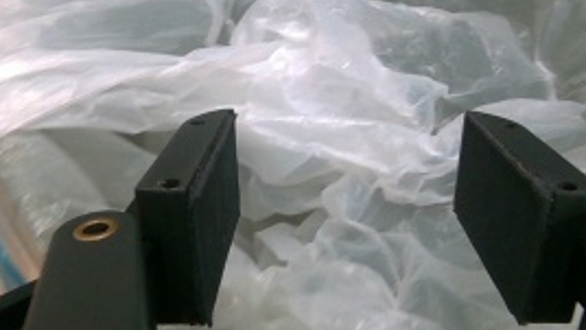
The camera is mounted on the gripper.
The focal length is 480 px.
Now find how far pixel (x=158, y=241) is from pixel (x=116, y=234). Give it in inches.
0.3 in
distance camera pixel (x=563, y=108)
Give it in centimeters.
16.6 cm
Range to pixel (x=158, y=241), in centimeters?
8.0 cm
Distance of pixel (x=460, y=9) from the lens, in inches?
8.0 in
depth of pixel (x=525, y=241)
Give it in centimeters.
8.1 cm
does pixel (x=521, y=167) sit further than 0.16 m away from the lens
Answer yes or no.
No
